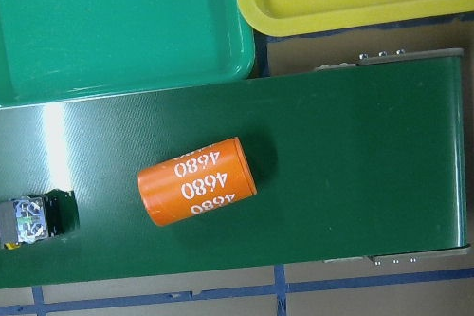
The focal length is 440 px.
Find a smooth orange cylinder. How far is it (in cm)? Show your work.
Pixel: (197, 183)
Edge pixels: (142, 201), (248, 165)
Apparent size = √((248 − 142)² + (201 − 165)²) = 112 px
True size ≈ 8.2 cm
Distance = focal length × true size ÷ apparent size = 440 × 8.2 ÷ 112 = 32.2 cm
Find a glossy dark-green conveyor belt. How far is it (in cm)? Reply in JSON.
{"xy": [355, 160], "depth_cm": 34.6}
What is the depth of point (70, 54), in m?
0.410
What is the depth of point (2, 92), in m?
0.406
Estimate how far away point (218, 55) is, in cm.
40.5
